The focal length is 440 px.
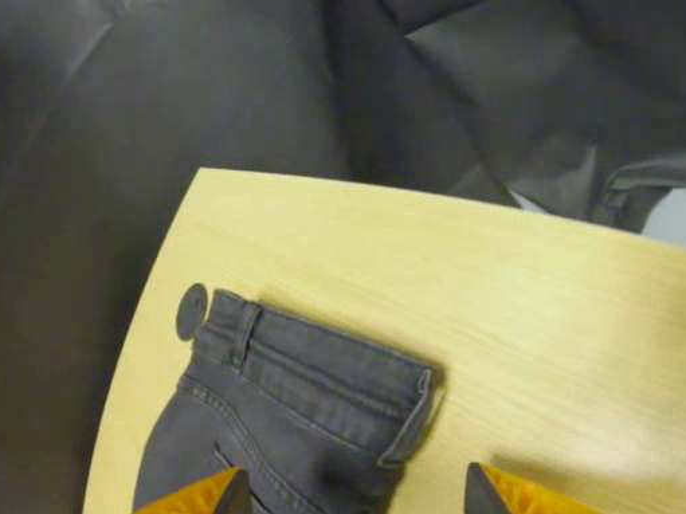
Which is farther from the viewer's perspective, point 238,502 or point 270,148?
point 270,148

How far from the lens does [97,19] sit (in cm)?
38.8

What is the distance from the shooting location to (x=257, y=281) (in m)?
0.327

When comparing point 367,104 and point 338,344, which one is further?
point 367,104

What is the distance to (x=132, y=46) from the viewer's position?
0.435 meters

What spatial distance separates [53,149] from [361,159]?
18.82 inches

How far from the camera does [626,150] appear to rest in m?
0.710

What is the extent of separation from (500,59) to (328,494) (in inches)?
29.86

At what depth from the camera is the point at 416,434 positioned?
0.176 metres

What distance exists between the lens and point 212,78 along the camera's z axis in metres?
0.516

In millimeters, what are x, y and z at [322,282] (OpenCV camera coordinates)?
(-13, 18, 274)

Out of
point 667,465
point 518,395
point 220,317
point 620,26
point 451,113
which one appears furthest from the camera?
point 451,113

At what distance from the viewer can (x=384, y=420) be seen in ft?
0.607

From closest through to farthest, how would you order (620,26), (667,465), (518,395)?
1. (667,465)
2. (518,395)
3. (620,26)

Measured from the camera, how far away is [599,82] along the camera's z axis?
0.619 metres

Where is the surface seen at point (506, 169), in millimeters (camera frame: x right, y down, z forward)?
(342, -215, 849)

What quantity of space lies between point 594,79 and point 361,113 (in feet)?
1.410

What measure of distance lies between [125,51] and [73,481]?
2.257ft

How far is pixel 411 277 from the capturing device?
0.227 metres

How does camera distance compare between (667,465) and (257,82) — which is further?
(257,82)

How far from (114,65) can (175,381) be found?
43.0 cm

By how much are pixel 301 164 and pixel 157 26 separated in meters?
0.318

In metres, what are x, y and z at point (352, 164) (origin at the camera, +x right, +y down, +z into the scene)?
(0.015, -0.175, 0.700)
